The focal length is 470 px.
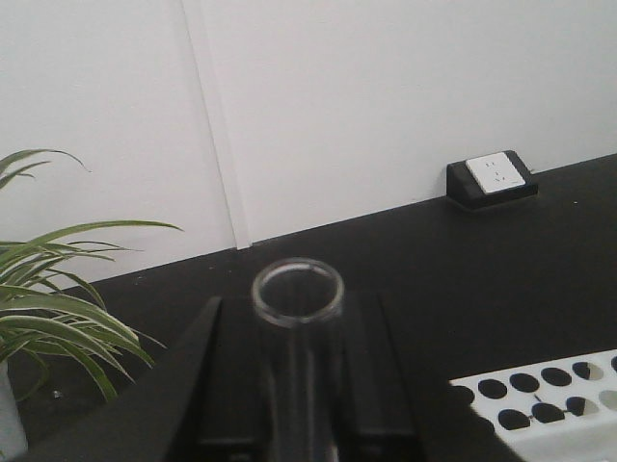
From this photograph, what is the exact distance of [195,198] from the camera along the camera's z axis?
2.764 feet

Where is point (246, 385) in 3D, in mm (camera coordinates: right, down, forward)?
(-9, 31, 84)

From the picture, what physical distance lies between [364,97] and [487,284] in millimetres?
383

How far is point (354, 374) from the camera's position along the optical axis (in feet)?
0.276

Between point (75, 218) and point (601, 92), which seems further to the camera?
point (601, 92)

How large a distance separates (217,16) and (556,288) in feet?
2.092

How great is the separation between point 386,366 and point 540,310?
2.052 feet

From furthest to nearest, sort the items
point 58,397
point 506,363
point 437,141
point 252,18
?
point 437,141
point 252,18
point 58,397
point 506,363

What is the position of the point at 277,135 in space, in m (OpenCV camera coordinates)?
(-0.040, -0.134, 0.838)

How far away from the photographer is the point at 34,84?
710 millimetres

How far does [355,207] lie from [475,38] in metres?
0.377

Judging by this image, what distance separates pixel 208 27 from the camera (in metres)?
0.744

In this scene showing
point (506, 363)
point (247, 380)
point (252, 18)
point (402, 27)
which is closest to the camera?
point (247, 380)

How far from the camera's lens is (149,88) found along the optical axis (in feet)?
2.474

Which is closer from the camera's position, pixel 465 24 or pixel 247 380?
pixel 247 380

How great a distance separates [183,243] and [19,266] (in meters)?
0.379

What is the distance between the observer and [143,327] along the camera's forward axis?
2.311 ft

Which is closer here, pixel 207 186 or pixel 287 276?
pixel 287 276

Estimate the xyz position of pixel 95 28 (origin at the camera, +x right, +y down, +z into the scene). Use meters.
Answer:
(-0.300, -0.269, 0.705)

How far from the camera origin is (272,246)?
87.5 centimetres

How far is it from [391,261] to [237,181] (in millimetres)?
304

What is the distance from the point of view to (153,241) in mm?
852

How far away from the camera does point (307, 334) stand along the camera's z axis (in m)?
0.088
